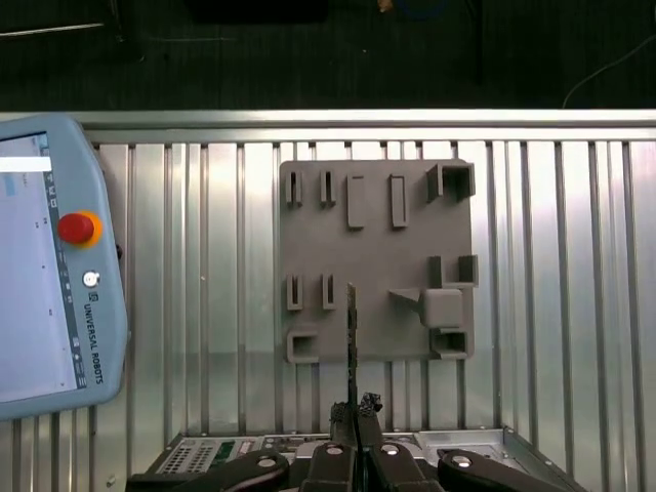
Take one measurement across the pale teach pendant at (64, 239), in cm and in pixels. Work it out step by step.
Actual span ≈ 29.2 cm
Edges: (64, 115), (64, 409)
Apparent span = 409 - 115 = 294 px
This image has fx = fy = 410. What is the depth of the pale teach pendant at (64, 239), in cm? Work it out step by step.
Depth = focal length · actual span / apparent span = 410 · 29.2 / 294 = 40.7 cm
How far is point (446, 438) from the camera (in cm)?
42.7
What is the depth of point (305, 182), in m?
0.440
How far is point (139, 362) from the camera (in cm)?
43.2
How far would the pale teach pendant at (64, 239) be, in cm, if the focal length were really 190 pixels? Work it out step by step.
Depth = focal length · actual span / apparent span = 190 · 29.2 / 294 = 18.9 cm
